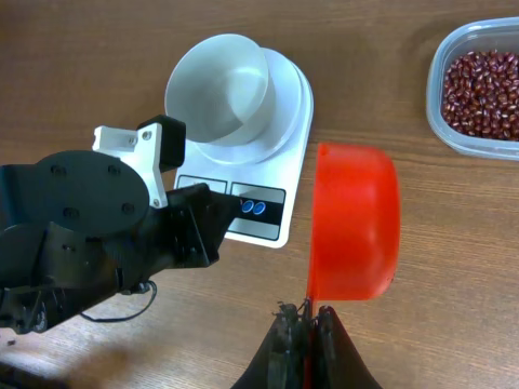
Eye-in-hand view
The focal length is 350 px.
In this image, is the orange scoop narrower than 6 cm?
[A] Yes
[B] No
A
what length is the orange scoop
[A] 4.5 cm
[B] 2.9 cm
A
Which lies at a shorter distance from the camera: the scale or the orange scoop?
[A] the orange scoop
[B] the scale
A
